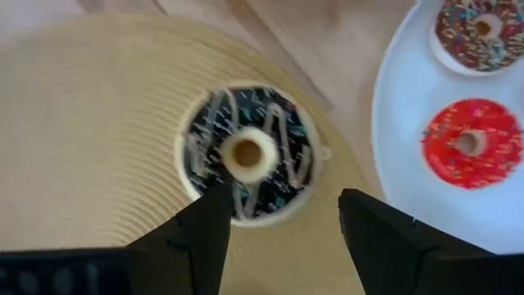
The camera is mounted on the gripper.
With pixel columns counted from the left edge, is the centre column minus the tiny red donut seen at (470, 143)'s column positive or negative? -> Negative.
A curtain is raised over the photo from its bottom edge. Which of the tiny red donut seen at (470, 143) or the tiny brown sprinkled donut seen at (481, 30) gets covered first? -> The tiny red donut.
